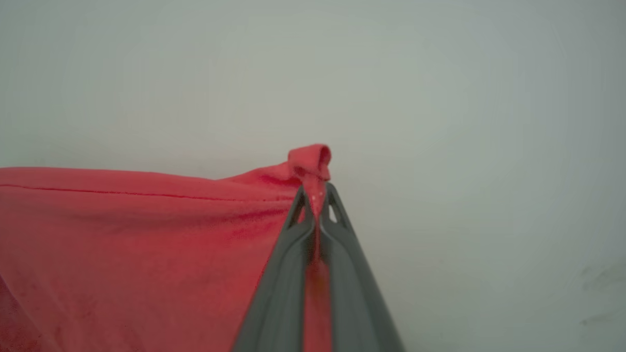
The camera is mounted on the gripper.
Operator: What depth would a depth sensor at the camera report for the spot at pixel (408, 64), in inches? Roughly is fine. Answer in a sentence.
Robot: As far as I can tell, the spot at pixel (408, 64) is 9 inches from the camera.
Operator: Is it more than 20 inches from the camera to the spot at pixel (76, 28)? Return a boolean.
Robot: false
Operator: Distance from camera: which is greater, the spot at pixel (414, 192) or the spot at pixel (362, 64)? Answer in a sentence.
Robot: Measured from the camera, the farther of the spot at pixel (414, 192) and the spot at pixel (362, 64) is the spot at pixel (414, 192).
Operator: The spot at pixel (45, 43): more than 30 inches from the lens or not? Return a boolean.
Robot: false
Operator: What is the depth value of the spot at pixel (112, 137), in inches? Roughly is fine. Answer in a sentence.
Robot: The range from the camera to the spot at pixel (112, 137) is 12 inches.
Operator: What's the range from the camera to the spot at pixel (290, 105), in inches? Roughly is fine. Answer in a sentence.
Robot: The distance between the lens and the spot at pixel (290, 105) is 10 inches.
